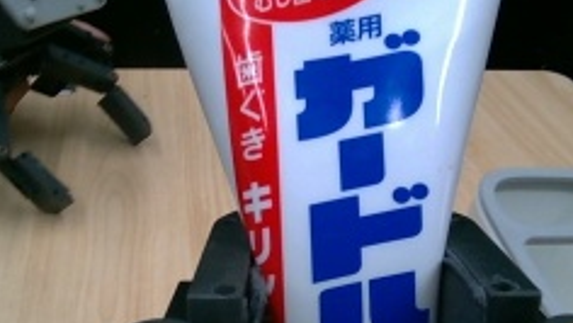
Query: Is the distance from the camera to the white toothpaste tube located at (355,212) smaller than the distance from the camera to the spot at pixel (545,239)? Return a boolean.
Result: true
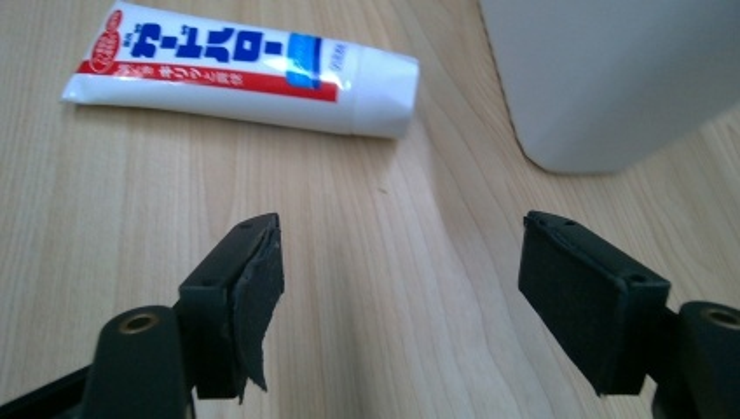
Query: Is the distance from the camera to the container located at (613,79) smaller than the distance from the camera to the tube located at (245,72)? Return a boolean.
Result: true
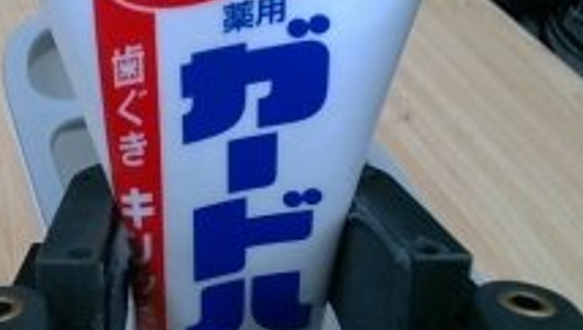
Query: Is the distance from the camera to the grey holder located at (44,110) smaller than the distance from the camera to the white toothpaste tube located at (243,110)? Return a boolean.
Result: false
